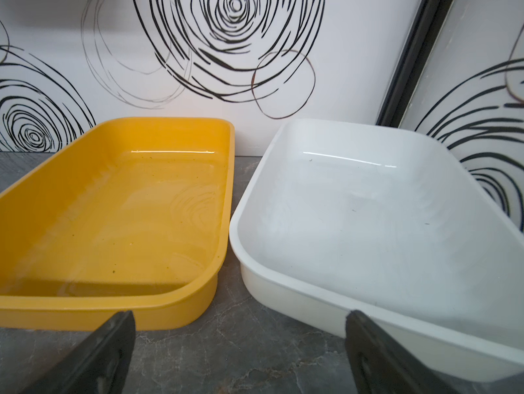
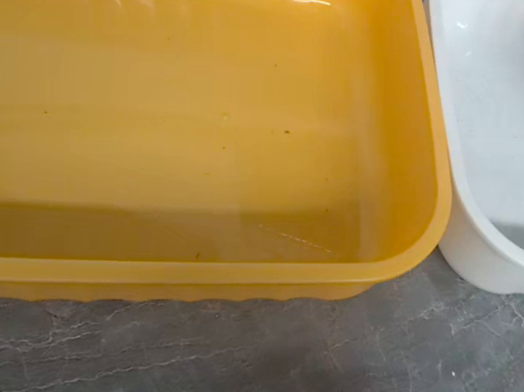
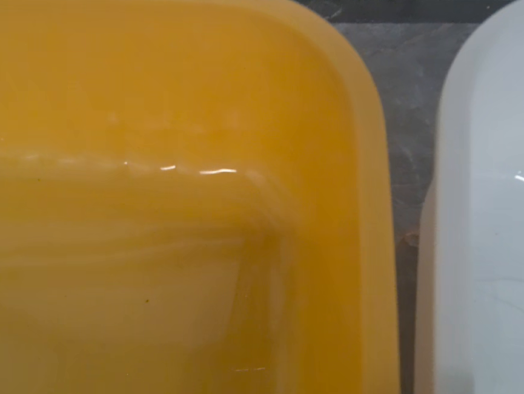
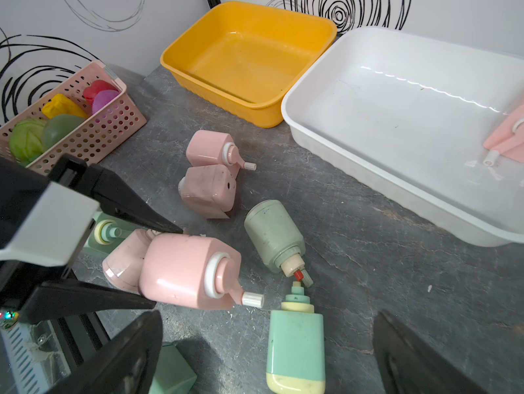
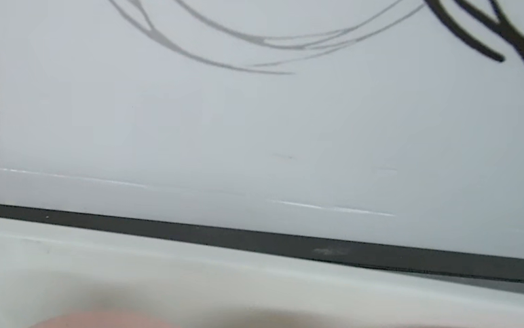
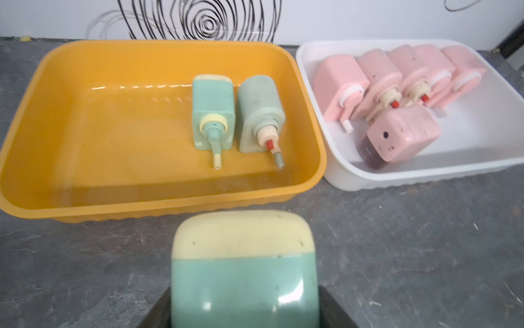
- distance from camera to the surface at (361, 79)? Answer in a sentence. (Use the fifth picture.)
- From the lens, the surface at (361, 79) is about 28.2 cm away.
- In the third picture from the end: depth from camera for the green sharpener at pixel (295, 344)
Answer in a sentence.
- The distance between the camera and the green sharpener at pixel (295, 344) comes out to 20.4 cm.
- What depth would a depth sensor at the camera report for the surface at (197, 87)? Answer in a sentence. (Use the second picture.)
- From the lens, the surface at (197, 87) is about 34.0 cm away.
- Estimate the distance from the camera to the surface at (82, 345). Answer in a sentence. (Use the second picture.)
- The depth of the surface at (82, 345) is 27.0 cm.
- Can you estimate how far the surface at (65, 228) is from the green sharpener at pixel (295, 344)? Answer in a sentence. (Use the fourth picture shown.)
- The Euclidean distance from the green sharpener at pixel (295, 344) to the surface at (65, 228) measures 19.5 cm.
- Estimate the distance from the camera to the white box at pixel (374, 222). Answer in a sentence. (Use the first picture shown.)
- Relative to the camera, the white box at pixel (374, 222) sits at a depth of 33.2 cm.
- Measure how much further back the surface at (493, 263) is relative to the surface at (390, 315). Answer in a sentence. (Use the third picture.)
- Subtracting the depth of the surface at (390, 315) from that of the surface at (493, 263) gives 7.3 cm.
